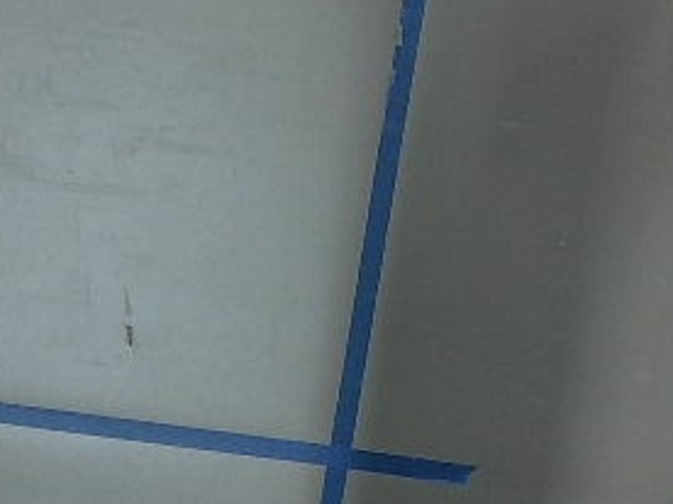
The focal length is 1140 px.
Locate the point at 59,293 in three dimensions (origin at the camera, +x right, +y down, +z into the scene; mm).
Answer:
(-122, 18, 512)

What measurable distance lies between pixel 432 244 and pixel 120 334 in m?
0.144

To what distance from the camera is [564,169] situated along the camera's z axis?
0.497m

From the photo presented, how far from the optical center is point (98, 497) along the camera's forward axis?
53.8cm

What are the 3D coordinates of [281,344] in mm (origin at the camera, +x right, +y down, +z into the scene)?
(-24, 41, 518)

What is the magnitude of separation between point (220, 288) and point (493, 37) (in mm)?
163

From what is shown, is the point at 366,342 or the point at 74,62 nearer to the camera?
the point at 74,62

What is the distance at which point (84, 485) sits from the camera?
537mm

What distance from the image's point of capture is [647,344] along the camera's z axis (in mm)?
520

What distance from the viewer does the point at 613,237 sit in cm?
50.6

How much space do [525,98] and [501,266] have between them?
0.250 ft

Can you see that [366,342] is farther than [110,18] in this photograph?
Yes

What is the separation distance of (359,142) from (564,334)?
12.8 cm

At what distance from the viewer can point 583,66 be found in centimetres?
48.4

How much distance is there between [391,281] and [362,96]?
84 mm

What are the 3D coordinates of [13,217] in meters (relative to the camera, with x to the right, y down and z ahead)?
(-0.140, -0.015, 0.502)

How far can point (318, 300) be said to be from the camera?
20.18 inches

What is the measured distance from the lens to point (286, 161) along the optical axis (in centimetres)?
49.5

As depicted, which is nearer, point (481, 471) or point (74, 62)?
point (74, 62)

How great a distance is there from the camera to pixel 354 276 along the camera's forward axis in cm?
51.0

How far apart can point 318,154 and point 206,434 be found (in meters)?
0.139
